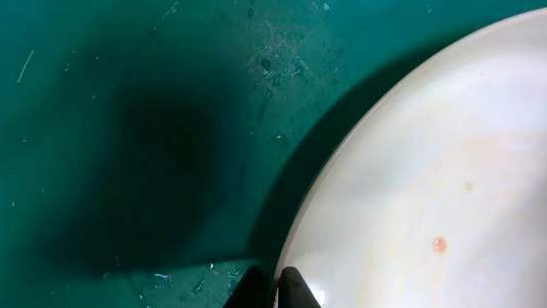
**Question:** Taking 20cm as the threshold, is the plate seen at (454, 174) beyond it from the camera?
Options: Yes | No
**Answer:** No

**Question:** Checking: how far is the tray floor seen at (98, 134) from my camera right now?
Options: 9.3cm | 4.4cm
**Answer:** 9.3cm

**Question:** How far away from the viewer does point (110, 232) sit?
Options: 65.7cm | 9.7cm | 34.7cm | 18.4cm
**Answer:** 9.7cm

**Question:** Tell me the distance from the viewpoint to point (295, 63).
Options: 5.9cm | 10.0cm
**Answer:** 10.0cm

